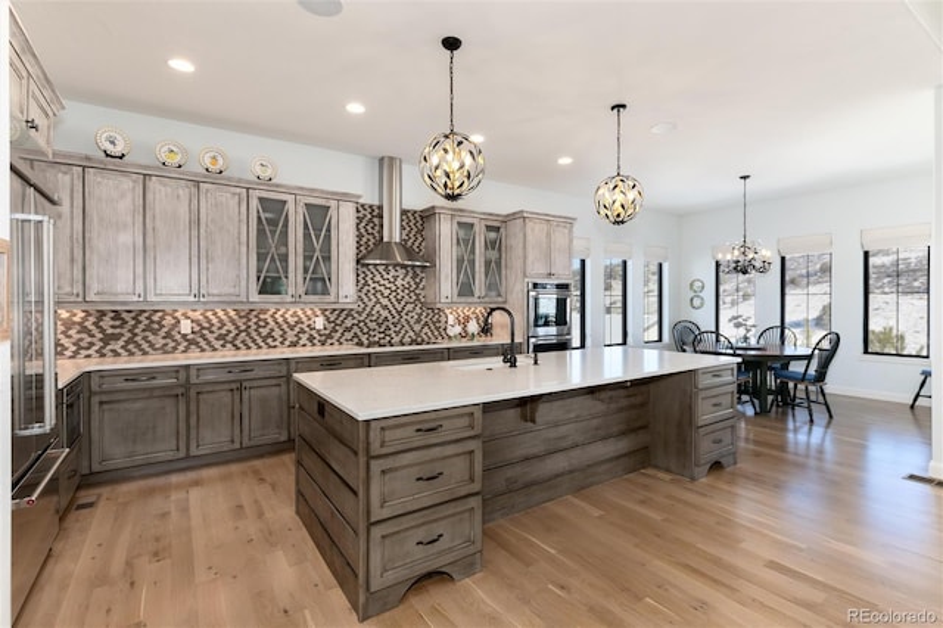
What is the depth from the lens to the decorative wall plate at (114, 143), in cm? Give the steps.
Edge pixels: (95, 143), (130, 143)
Physical size parallel to the image plane ≈ 27.3 cm
Size in the image = 130 − 95 = 35 px
Focal length ≈ 460 px
Depth = focal length × physical size ÷ size in the image = 460 × 27.3 ÷ 35 = 358.8 cm
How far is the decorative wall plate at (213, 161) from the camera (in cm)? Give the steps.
Edge pixels: (199, 161), (228, 161)
Physical size parallel to the image plane ≈ 24.6 cm
Size in the image = 228 − 199 = 29 px
Depth = focal length × physical size ÷ size in the image = 460 × 24.6 ÷ 29 = 390.2 cm
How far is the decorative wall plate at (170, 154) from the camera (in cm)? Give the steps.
Edge pixels: (155, 154), (188, 154)
Physical size parallel to the image plane ≈ 26.7 cm
Size in the image = 188 − 155 = 33 px
Depth = focal length × physical size ÷ size in the image = 460 × 26.7 ÷ 33 = 372.2 cm
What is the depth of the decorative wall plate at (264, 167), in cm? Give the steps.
Edge pixels: (250, 169), (277, 169)
Physical size parallel to the image plane ≈ 24.3 cm
Size in the image = 277 − 250 = 27 px
Depth = focal length × physical size ÷ size in the image = 460 × 24.3 ÷ 27 = 414.0 cm
